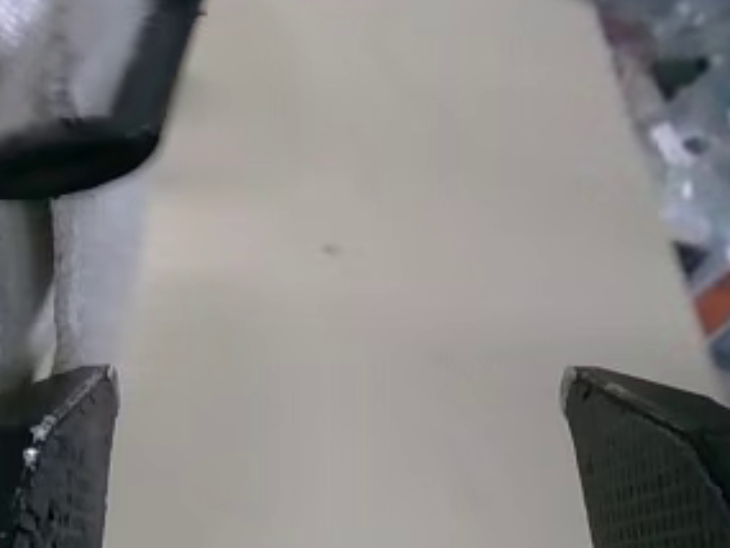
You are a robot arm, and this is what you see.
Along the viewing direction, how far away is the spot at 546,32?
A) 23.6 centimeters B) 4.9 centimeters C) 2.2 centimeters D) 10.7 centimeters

A

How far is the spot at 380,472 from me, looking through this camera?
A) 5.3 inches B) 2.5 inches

A

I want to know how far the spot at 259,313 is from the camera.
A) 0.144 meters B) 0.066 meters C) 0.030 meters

A

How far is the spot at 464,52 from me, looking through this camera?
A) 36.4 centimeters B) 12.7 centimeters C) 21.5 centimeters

C

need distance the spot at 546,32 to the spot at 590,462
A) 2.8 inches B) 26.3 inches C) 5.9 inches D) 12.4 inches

C

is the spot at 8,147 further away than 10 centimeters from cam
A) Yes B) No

B

